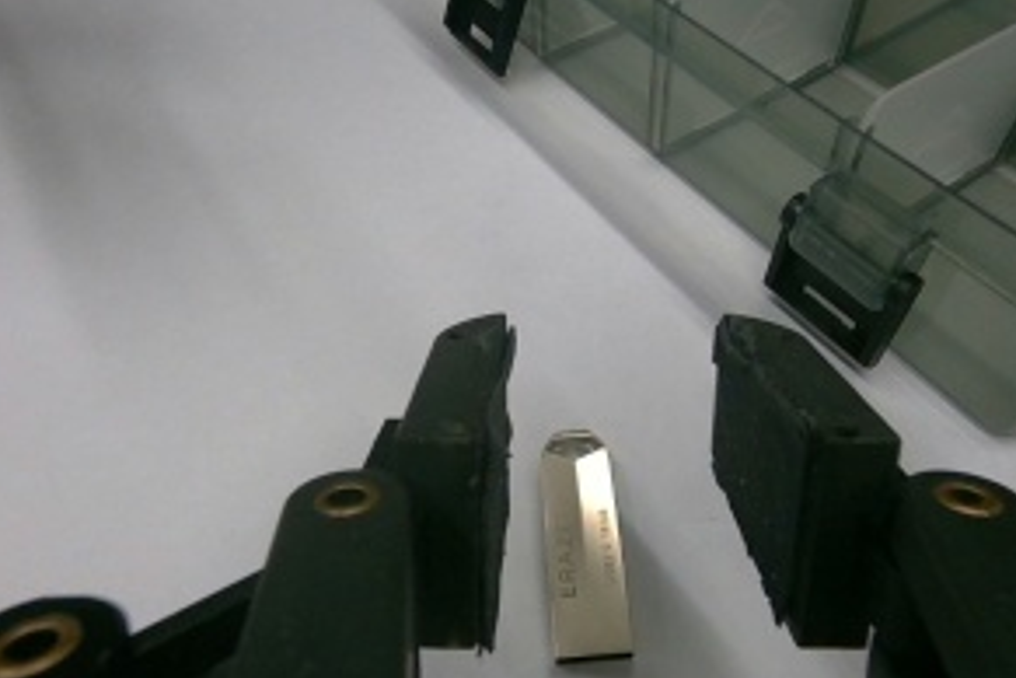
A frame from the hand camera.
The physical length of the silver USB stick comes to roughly four centimetres.
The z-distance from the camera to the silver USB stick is twelve centimetres.
